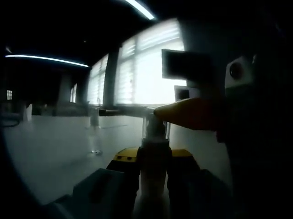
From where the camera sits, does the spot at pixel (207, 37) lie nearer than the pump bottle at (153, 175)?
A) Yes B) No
B
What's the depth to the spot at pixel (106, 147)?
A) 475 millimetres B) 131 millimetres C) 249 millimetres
C
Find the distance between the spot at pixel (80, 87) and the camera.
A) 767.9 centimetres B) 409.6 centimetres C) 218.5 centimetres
B
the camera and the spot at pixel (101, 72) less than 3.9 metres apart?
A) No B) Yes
B
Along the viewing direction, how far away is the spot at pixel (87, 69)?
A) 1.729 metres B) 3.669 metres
B
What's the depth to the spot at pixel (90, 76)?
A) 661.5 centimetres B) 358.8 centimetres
B
